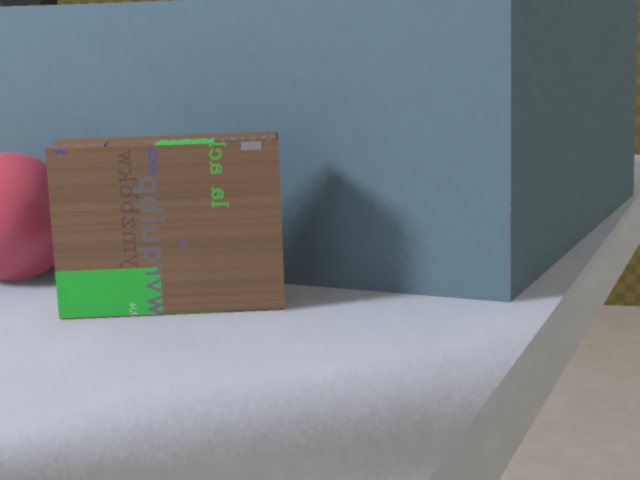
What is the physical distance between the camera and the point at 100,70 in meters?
0.51

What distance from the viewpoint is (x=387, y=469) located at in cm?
29.2

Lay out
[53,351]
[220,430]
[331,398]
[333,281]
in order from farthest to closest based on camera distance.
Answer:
[333,281], [53,351], [331,398], [220,430]

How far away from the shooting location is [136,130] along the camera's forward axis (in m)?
0.51

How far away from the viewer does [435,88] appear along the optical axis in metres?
0.44

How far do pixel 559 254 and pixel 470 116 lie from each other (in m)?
0.11

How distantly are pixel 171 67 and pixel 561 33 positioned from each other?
0.17 metres

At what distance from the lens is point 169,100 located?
49.5 centimetres

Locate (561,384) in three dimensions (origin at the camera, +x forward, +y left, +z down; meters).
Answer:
(3.176, -0.671, 0.401)

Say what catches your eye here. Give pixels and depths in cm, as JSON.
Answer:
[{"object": "box", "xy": [166, 224], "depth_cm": 43.7}]

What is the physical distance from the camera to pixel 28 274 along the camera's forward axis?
0.50 meters

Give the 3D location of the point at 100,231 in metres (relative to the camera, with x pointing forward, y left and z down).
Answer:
(0.436, 0.084, -0.003)

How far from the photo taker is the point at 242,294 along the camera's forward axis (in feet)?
1.46

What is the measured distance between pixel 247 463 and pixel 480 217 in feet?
0.59

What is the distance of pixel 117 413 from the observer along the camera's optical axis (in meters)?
0.34

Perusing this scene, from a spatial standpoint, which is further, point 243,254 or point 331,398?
point 243,254

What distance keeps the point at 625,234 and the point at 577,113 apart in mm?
106

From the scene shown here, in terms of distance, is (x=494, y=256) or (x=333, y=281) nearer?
(x=494, y=256)
